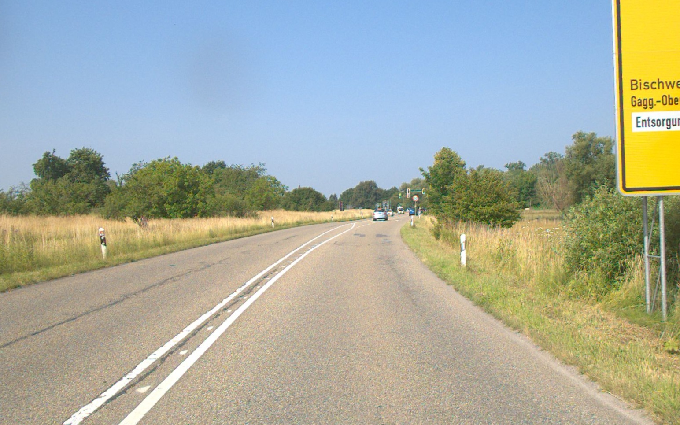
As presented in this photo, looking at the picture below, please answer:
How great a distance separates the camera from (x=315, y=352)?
8.01m

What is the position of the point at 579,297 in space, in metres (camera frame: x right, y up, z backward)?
(4.47, -1.50, -13.27)

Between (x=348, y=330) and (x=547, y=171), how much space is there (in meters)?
3.67

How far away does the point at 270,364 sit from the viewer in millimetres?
7315

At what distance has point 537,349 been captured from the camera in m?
8.36

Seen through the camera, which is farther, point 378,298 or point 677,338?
point 378,298

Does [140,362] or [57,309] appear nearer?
[140,362]

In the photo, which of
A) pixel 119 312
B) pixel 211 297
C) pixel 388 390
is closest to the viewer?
pixel 388 390

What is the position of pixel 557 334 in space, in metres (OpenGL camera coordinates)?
(2.57, -1.37, -8.42)

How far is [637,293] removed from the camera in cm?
1147

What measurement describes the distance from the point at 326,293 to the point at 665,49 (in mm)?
7304

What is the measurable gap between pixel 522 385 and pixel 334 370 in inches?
73.2

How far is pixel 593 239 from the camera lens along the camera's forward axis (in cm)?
1358

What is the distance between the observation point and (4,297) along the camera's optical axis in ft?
40.4

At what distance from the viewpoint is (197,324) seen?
32.0ft

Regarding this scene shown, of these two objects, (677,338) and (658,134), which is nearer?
(677,338)

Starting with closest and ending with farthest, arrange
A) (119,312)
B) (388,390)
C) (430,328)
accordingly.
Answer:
(388,390)
(430,328)
(119,312)

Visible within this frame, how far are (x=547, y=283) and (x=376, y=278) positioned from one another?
4138mm

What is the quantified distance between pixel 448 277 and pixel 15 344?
35.0ft

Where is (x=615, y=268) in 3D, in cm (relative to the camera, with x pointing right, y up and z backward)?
(519, -100, -1342)

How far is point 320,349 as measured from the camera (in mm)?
8132

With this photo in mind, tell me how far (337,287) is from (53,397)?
30.4 feet

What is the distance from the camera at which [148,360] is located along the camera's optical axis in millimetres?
7372
